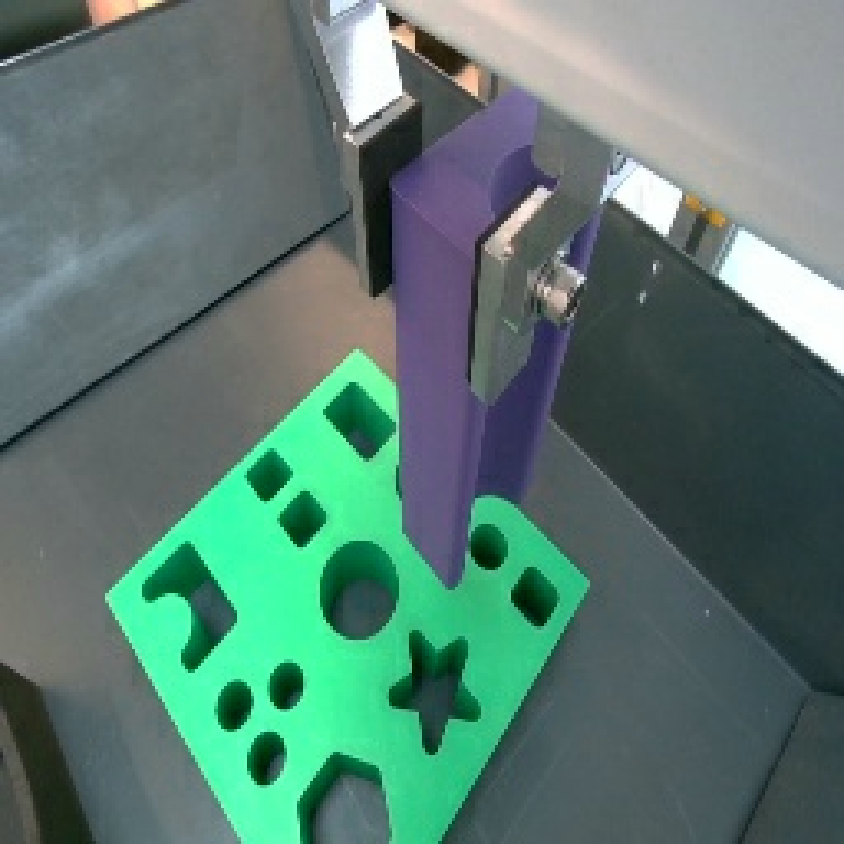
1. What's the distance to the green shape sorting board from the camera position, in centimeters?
It's 32.7 centimeters away.
